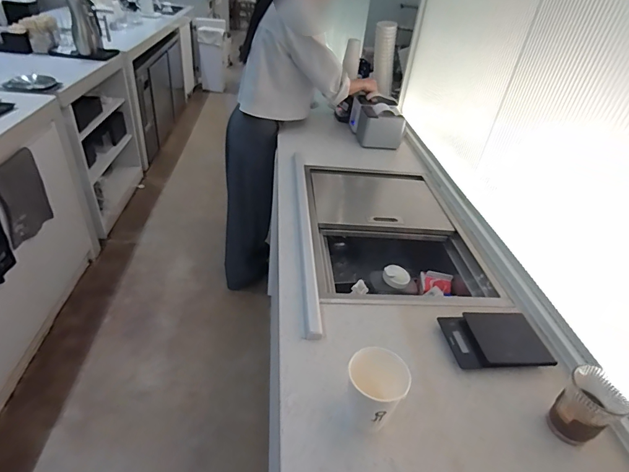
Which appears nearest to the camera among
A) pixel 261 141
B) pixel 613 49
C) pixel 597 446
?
pixel 597 446

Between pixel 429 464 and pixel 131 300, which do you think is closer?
pixel 429 464

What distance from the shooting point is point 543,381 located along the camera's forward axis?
682 mm

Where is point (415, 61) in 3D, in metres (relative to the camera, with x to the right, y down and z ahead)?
(0.417, -0.725, 1.580)

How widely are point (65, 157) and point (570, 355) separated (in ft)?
6.28

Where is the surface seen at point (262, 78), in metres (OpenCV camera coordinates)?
(-0.184, -0.557, 1.353)

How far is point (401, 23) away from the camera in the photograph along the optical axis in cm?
219.5

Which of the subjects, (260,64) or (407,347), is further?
(260,64)

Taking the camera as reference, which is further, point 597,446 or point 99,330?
point 99,330

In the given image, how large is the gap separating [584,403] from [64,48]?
2.59m

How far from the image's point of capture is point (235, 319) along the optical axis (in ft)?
6.05

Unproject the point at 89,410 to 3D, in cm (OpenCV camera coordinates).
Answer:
(-80.0, 62.1, 135.3)

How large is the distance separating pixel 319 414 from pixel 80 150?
5.840 ft

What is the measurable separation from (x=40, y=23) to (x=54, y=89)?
0.69 metres

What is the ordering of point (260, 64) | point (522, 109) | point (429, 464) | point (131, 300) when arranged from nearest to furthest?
point (429, 464)
point (522, 109)
point (260, 64)
point (131, 300)

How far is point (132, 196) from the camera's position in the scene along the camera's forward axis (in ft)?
8.08

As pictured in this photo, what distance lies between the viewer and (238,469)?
47.95 inches

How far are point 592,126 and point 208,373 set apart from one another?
4.909 ft

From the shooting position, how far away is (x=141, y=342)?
64.11 inches

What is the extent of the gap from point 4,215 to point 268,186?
904mm

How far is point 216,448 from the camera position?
1.27m

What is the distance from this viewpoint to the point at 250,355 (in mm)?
1709

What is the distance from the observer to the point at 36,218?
143.6cm
